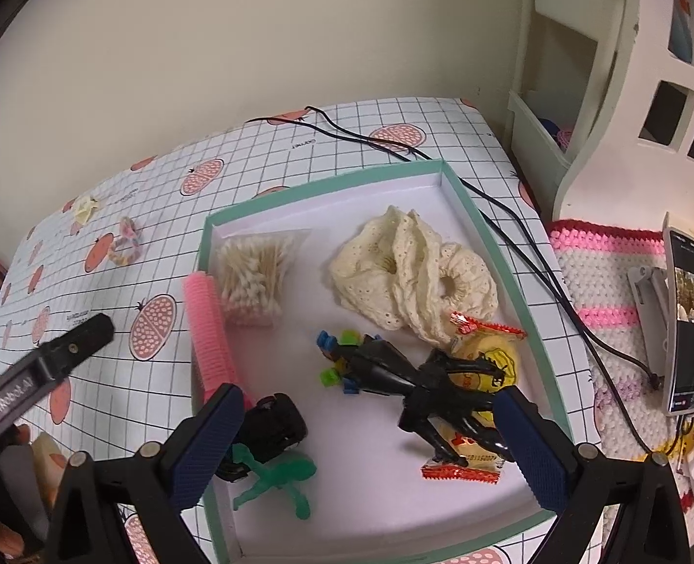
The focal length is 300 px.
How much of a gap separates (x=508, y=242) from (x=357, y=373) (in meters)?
0.179

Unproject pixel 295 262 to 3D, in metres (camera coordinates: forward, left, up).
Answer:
(0.250, 0.043, 0.016)

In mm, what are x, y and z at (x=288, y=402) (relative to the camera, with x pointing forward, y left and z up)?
(169, 36, -72)

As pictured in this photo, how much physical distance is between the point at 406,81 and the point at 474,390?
46.1cm

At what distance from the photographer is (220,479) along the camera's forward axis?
16.3 cm

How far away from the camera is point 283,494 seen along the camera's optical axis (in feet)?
0.524

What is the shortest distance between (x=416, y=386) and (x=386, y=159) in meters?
0.256

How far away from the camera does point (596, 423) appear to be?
146 mm

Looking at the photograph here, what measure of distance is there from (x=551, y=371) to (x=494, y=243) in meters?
0.100

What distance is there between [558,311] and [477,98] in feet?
1.315

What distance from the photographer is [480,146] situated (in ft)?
1.000

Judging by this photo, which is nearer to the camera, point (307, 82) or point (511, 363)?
point (511, 363)

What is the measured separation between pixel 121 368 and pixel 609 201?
507mm

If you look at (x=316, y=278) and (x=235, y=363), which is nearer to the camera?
(x=235, y=363)

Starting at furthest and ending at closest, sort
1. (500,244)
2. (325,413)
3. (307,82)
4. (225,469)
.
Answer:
1. (307,82)
2. (500,244)
3. (325,413)
4. (225,469)

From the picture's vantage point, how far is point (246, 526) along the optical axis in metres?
0.148

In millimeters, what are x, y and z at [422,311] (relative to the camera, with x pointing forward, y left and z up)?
(175, -45, -18)

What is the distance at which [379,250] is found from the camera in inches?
8.93

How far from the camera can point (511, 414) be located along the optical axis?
0.080m

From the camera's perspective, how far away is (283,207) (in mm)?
271

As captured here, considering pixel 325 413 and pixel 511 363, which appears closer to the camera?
pixel 511 363

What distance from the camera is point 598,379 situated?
164 millimetres

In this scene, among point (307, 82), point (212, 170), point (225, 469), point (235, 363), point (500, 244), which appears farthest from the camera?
point (307, 82)
